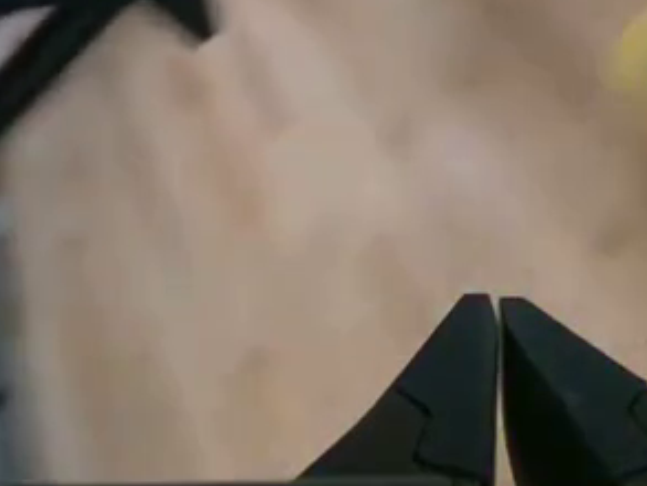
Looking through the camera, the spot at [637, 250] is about three hundred forty-five millimetres away.
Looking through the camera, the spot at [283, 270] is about four hundred eighty-six millimetres away.
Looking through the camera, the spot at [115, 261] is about five hundred ninety-five millimetres away.
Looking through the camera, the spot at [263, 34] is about five hundred eighty millimetres away.
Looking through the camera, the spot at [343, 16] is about five hundred thirty-two millimetres away.
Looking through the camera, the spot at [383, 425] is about sixty-six millimetres away.
